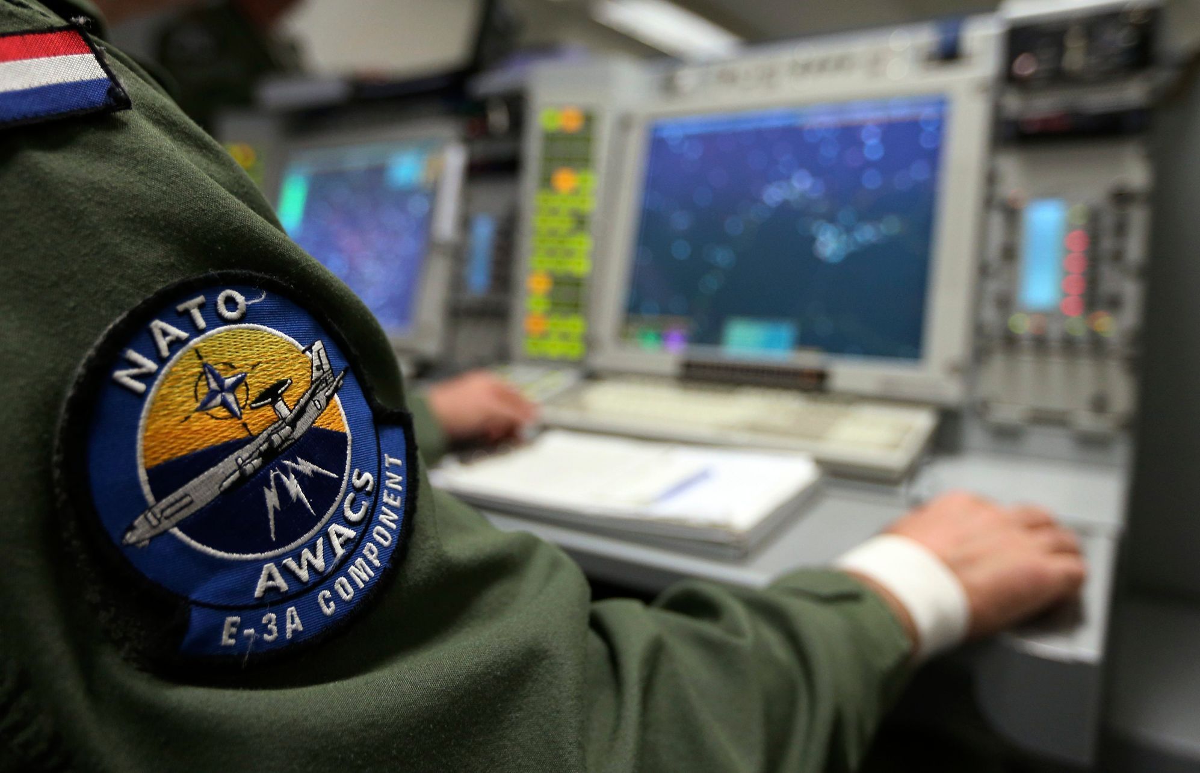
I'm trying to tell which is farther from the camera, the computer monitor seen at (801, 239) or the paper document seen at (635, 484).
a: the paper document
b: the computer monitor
b
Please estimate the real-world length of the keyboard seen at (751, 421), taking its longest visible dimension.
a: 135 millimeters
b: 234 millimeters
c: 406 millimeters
c
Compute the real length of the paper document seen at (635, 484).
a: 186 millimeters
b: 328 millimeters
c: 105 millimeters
b
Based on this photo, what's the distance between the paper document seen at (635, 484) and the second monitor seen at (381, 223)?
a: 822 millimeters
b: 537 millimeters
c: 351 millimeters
a
